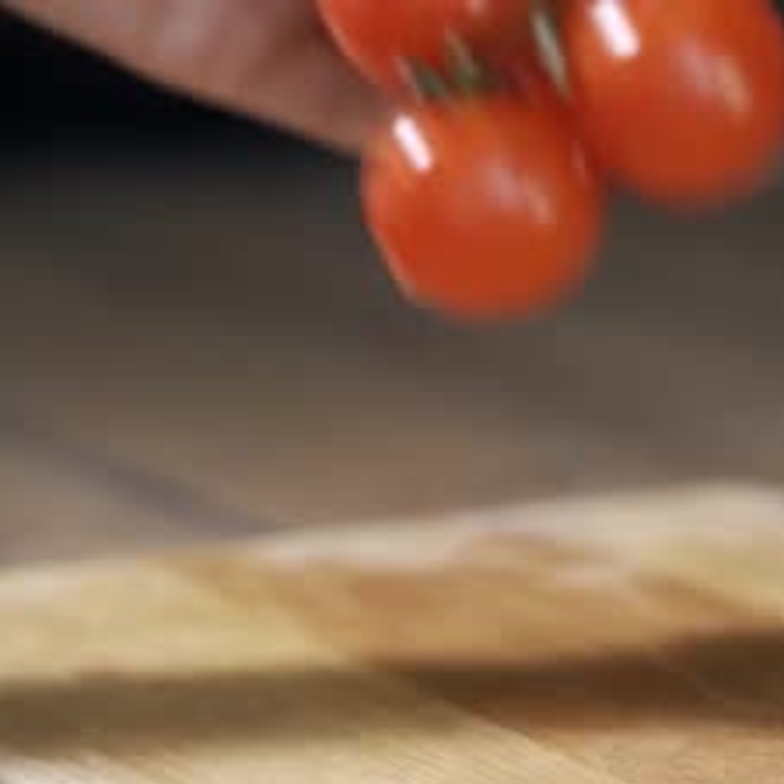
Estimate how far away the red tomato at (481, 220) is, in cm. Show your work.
Opposite edges: (360, 203), (603, 203)
True size ≈ 3.7 cm
Apparent size = 603 - 360 = 243 px
Focal length ≈ 5180 px
Distance = focal length · true size / apparent size = 5180 · 3.7 / 243 = 78.9 cm
